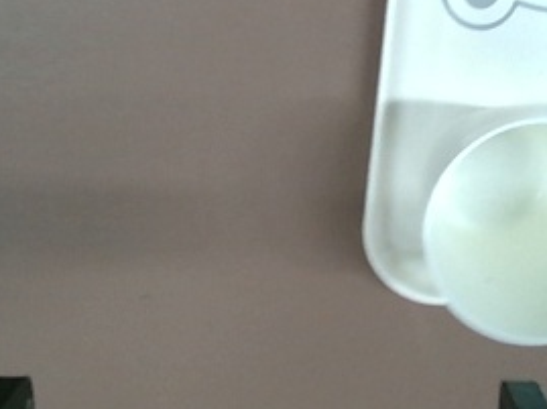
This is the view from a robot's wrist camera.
What's the range from the camera to the surface at column 507, row 361 in cm? Return JSON.

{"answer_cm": 35.5}

What is the distance between the camera and the surface at column 19, row 45 in cm? Return JSON.

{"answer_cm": 33.0}

How far is the surface at column 214, row 92 located from the surface at column 428, row 342 in cm? Return JSON.

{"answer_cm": 14.5}

How far off is the surface at column 19, row 98 from whoever took this picture in cm? Return JSON.

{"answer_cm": 33.6}

Find the distance between the surface at column 330, row 9 and the camera. Give it in cm. Return JSON.

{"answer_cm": 31.7}

What's the 3D distance the surface at column 131, row 255 to the surface at column 19, row 98 in cm? Return JSON.

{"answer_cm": 8.2}

Guess how far the surface at column 428, row 342 is from the lens. Give it in cm. Return JSON.

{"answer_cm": 35.5}

how far is the surface at column 507, row 361 from the surface at column 19, row 45 in real life
Give it in cm. Return JSON.

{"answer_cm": 25.2}

